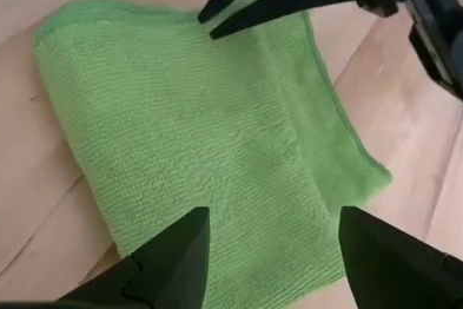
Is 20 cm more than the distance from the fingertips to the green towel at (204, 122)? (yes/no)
Yes

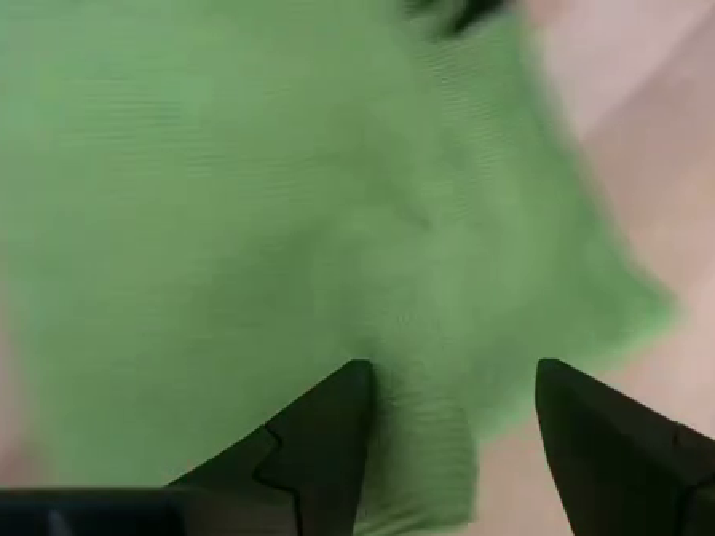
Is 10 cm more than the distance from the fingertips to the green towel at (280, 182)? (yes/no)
Yes

